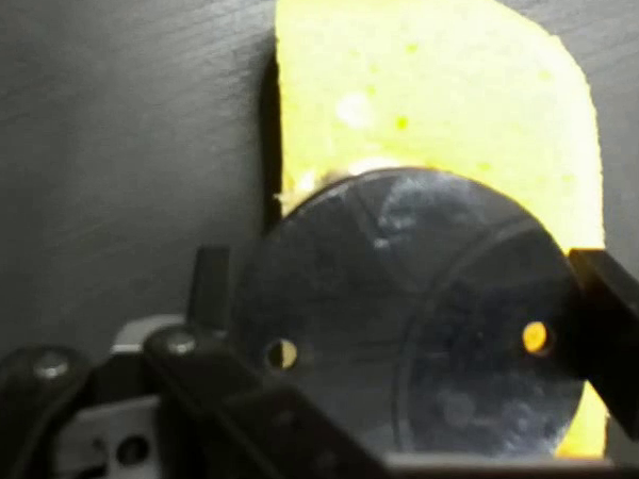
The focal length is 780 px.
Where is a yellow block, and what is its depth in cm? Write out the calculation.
Location: (428, 81)
Opposite edges: (281, 120), (594, 120)
Size in pixels = 594 - 281 = 313 px
True size ≈ 7.5 cm
Depth = focal length * true size / size in pixels = 780 * 7.5 / 313 = 18.7 cm
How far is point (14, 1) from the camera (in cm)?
22.3
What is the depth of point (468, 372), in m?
0.152
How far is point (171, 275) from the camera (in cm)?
22.7
